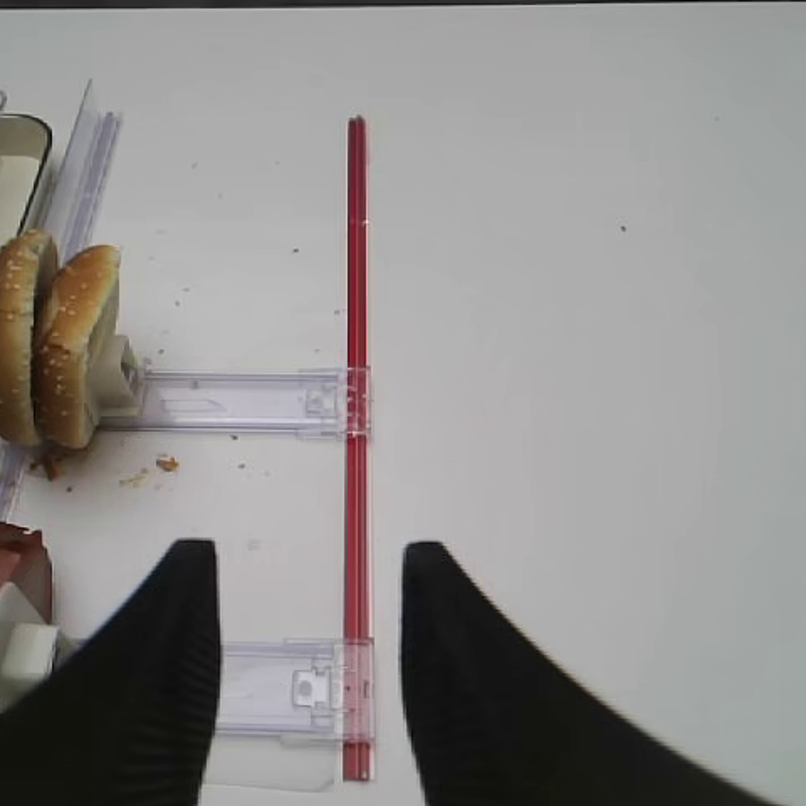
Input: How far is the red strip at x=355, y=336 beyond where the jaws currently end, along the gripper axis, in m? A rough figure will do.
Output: About 0.30 meters
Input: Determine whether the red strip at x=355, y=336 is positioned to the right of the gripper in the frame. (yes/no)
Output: Yes
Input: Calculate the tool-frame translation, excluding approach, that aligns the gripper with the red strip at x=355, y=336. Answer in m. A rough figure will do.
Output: 0.02 meters right, 0.07 meters down
